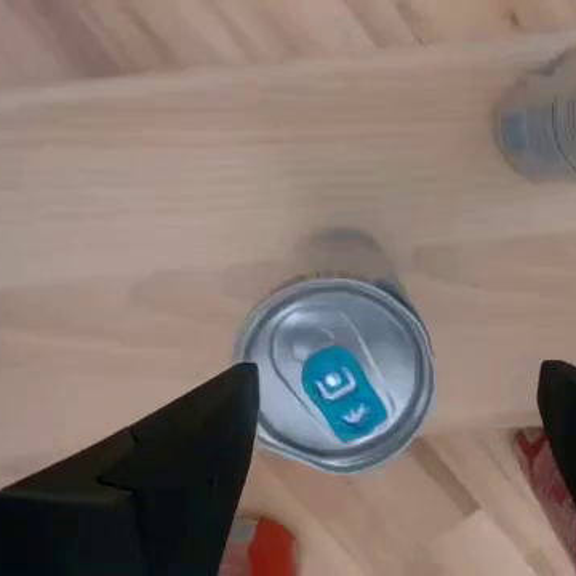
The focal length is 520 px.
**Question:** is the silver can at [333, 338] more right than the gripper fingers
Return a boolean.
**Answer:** False

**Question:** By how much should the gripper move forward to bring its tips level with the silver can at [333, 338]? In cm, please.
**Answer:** 2.5

